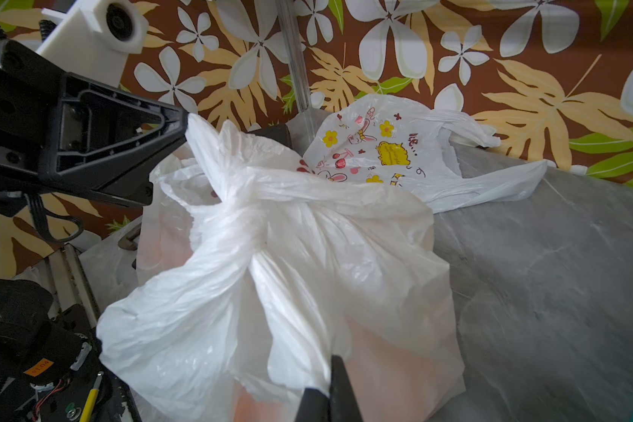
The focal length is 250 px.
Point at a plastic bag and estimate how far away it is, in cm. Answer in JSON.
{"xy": [378, 142], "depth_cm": 60.9}
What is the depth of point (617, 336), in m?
0.286
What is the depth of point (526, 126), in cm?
50.1
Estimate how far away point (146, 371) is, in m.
0.119
